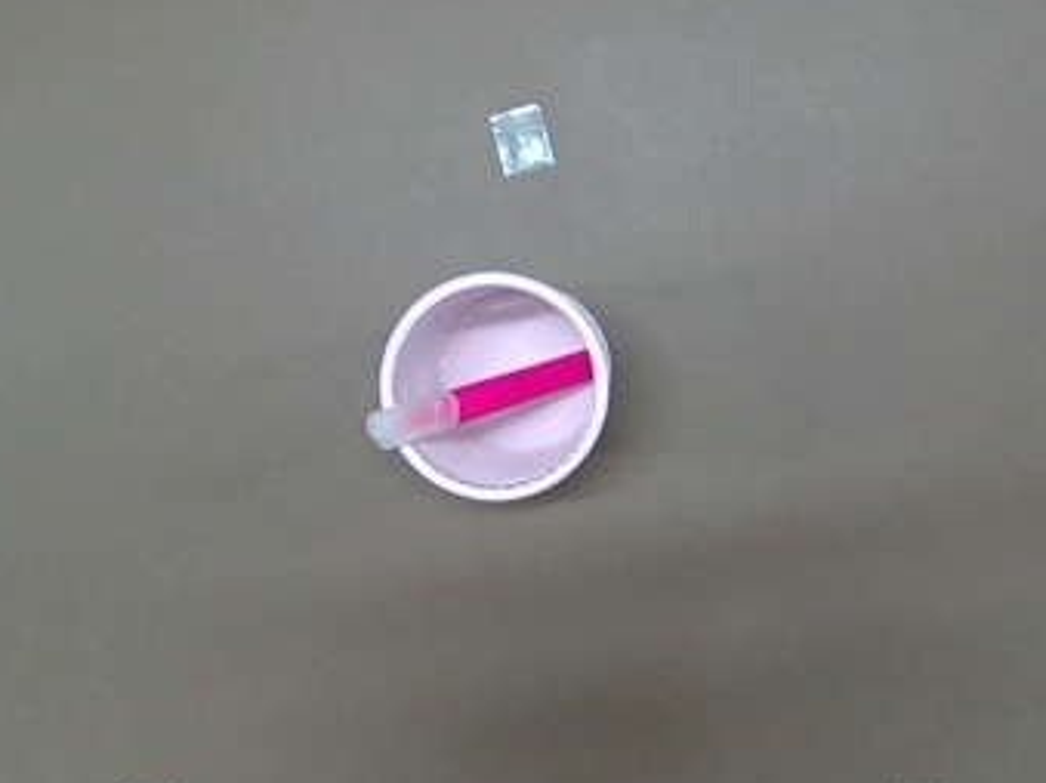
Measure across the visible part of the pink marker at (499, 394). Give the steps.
True span ≈ 10.0 cm
Edges: (373, 433), (591, 366)
Apparent span = sqrt((591 - 373)^2 + (433 - 366)^2) = 228 px
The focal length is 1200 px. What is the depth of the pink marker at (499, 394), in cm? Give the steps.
Distance from the camera = focal length * true span / apparent span = 1200 * 10.0 / 228 = 52.6 cm
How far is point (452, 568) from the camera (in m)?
0.590
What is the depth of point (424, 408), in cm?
51.8
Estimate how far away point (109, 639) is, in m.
0.598
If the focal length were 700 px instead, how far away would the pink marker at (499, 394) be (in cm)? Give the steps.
Distance from the camera = focal length * true span / apparent span = 700 * 10.0 / 228 = 30.7 cm
